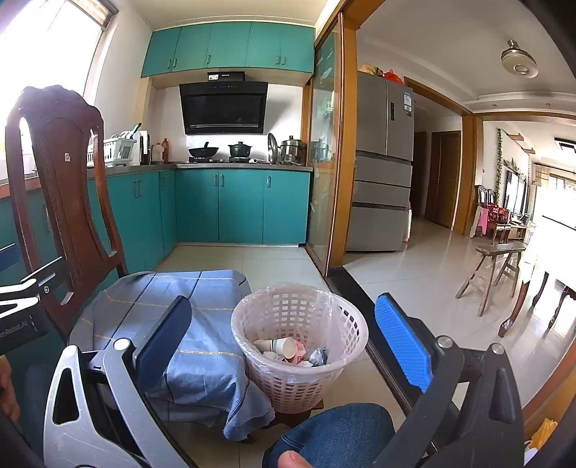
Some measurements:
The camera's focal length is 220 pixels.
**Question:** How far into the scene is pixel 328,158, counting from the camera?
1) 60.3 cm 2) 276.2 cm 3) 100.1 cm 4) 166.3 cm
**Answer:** 4)

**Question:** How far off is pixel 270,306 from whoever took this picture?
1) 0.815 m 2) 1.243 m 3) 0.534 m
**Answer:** 3)

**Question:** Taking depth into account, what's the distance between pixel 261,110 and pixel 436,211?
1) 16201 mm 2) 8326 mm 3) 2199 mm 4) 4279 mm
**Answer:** 4)

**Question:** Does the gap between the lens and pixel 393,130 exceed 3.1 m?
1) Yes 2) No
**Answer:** 2)

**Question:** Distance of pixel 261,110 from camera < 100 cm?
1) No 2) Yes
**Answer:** 1)

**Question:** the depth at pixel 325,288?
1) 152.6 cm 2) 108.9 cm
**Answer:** 1)

